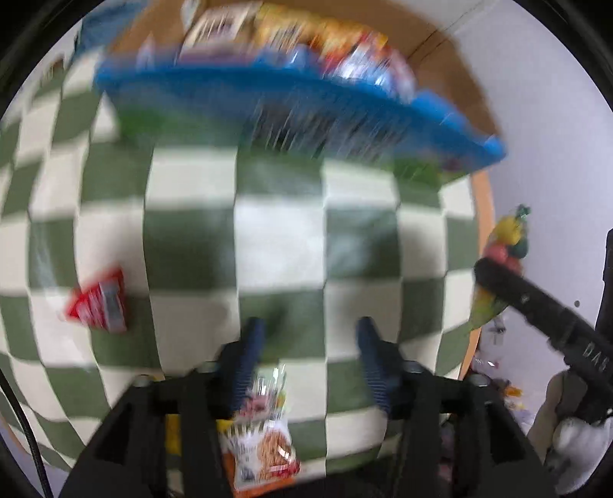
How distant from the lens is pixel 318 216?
184 millimetres

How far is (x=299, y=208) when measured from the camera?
0.587 ft

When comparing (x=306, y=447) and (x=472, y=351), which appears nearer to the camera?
(x=306, y=447)

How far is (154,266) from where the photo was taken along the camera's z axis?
0.461 ft

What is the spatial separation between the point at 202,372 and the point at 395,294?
18.0 cm

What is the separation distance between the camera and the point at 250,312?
16.3 centimetres

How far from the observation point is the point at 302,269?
178 millimetres

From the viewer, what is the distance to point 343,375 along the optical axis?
0.611ft

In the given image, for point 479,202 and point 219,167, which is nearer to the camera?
point 219,167

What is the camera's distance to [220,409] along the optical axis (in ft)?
0.203

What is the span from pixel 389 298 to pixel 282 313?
0.324 ft

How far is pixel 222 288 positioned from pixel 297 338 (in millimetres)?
68

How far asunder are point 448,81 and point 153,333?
382mm

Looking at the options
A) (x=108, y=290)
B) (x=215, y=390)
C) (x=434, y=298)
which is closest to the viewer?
(x=215, y=390)

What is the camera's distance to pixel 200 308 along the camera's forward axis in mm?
151

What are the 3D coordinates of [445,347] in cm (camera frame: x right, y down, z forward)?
(16.8, 10.7, 23.4)

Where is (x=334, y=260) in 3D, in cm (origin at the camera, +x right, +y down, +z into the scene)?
(2.3, 0.1, 18.7)

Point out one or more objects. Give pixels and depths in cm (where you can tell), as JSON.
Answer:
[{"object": "green-and-cream checkered cloth", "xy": [276, 238], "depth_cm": 17.2}, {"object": "small red packet", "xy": [100, 303]}, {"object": "pale cookie packet", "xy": [264, 444]}]
